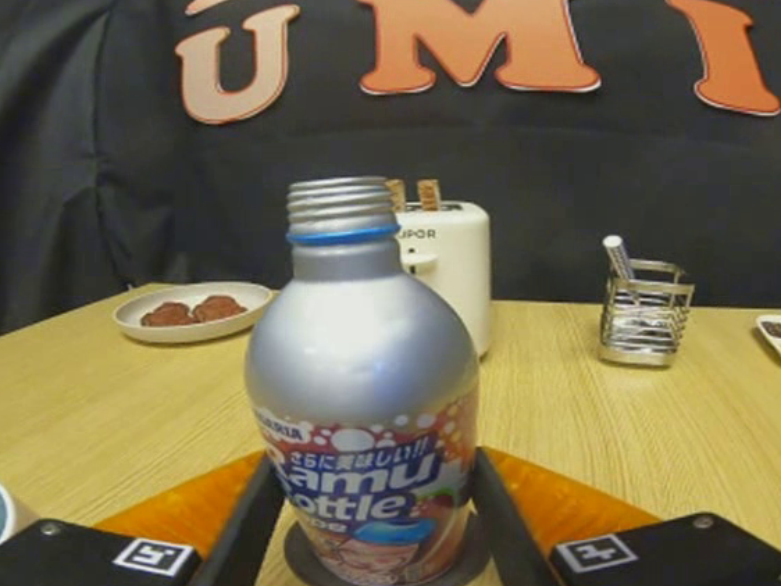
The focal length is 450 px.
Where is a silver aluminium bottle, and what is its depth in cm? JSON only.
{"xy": [360, 352], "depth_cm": 10.5}
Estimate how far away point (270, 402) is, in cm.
11.2
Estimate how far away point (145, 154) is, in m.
0.783
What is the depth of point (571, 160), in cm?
60.1
